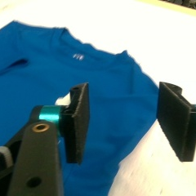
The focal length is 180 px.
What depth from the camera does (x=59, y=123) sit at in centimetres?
8.1

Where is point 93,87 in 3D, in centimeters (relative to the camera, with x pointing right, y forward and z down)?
(-0.5, 22.8, -1.3)

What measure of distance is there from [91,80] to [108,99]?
39 millimetres

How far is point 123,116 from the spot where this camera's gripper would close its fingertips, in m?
0.09

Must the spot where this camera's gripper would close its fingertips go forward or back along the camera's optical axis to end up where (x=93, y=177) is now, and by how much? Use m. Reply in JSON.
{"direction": "forward", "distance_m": 0.048}

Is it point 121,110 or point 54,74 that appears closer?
point 121,110

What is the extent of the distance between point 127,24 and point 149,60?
0.351 feet

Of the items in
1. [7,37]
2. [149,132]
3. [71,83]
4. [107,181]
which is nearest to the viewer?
[107,181]

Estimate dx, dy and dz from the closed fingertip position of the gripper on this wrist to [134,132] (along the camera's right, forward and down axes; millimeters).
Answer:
(25, 73, 30)

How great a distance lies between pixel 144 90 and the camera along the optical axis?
216 mm

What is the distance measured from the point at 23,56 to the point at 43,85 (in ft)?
0.25

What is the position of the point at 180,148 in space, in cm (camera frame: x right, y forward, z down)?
(3.9, 8.2, 2.4)

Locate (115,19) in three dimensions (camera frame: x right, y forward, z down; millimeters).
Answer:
(35, 345, -153)

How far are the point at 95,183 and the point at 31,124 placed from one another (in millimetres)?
108

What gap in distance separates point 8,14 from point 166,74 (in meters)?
0.34

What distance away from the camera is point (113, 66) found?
24.8 centimetres

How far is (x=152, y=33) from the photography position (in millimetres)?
312

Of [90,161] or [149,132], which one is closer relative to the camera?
[90,161]

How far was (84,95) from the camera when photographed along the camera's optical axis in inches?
3.90

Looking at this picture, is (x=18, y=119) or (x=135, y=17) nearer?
(x=18, y=119)

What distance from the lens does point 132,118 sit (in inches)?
7.66

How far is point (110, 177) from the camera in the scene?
159 millimetres

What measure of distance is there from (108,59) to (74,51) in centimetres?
5.6

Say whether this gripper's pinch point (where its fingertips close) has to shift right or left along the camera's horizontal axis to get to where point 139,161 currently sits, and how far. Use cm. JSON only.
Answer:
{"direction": "right", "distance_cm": 2.7}

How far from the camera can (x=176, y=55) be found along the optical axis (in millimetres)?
270

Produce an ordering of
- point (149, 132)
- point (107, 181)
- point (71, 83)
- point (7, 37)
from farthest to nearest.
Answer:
point (7, 37)
point (71, 83)
point (149, 132)
point (107, 181)

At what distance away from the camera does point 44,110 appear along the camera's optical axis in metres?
0.09
